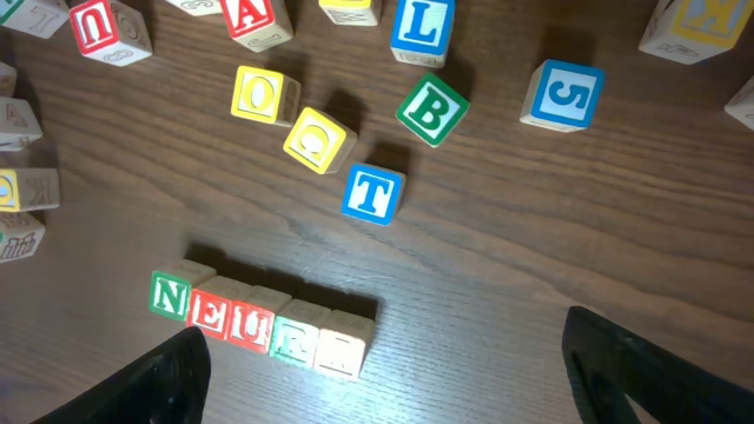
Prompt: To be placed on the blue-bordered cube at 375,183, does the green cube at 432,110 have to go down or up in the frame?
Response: Down.

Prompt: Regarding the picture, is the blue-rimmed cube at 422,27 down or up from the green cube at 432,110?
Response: Up.

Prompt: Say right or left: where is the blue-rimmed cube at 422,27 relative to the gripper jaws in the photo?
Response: Right.

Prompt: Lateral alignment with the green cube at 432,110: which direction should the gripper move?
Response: Right.

